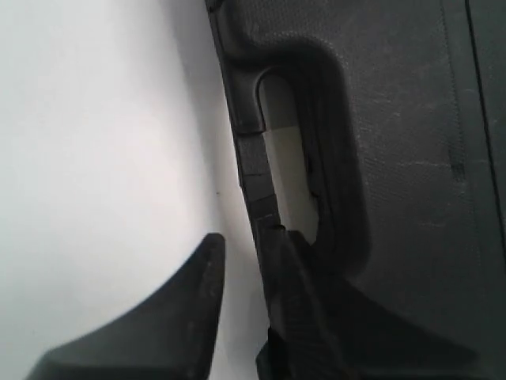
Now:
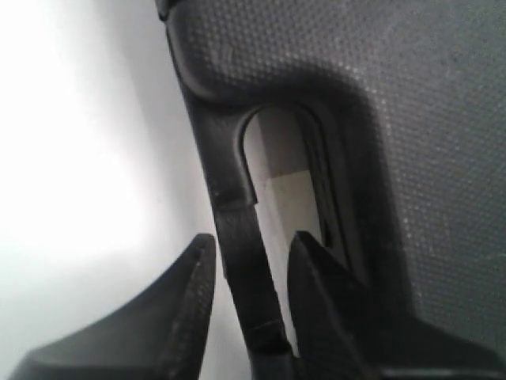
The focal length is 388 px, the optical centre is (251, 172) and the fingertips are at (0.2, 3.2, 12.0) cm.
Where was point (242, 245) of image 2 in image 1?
[254, 161]
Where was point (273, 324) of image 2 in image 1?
[272, 216]
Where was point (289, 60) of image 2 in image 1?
[292, 35]
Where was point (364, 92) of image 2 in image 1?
[335, 57]
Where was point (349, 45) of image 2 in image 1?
[327, 28]
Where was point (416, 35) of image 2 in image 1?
[366, 23]
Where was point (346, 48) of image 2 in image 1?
[325, 29]
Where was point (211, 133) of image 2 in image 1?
[239, 83]
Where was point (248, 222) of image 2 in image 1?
[259, 145]
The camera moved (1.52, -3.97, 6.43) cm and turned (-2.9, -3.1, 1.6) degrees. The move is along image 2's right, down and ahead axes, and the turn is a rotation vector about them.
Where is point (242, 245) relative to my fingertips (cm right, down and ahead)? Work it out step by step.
Same point in image 1: (254, 161)
Lens distortion: small
Corrected for the turn = (254, 161) rotated by (2.9, 3.1, -1.6) degrees = (274, 141)
Shift in y = 141 − 245 = -104 px
Pixels from centre = 141 − 172 = -31 px
Depth = (focal length × move down − pixels from centre × move ahead) ÷ shift = (388 × (-3.97) − (-31) × 6.43) ÷ (-104) = (-1540.36 − (-199.33)) ÷ (-104) = -1341.03 ÷ (-104) = 12.9 cm
Right of the camera = (x − centre x) × depth ÷ focal length = (242 − 251) × 12.9 ÷ 388 = -0.3 cm
Down from the camera = (y − centre y) × depth ÷ focal length = (245 − 172) × 12.9 ÷ 388 = 2.4 cm
From the fingertips = (right, down, depth) − fingertips = (-0.3, 2.4, 12.9) − (0.2, 3.2, 12.0) = (-0.5, -0.8, 0.9) cm
Between the fingers? maybe
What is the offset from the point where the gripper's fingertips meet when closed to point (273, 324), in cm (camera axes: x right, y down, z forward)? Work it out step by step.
Same point in image 1: (272, 216)
Lens distortion: small
Corrected for the turn = (272, 216) rotated by (2.9, 3.1, -1.6) degrees = (294, 195)
Shift in y = 195 − 324 = -129 px
Pixels from centre = 195 − 172 = 23 px
Depth = (focal length × move down − pixels from centre × move ahead) ÷ shift = (388 × (-3.97) − 23 × 6.43) ÷ (-129) = (-1540.36 − 147.89) ÷ (-129) = -1688.25 ÷ (-129) = 13.1 cm
Right of the camera = (x − centre x) × depth ÷ focal length = (273 − 251) × 13.1 ÷ 388 = 0.7 cm
Down from the camera = (y − centre y) × depth ÷ focal length = (324 − 172) × 13.1 ÷ 388 = 5.1 cm
From the fingertips = (right, down, depth) − fingertips = (0.7, 5.1, 13.1) − (0.2, 3.2, 12.0) = (0.5, 1.9, 1.1) cm
Between the fingers? no
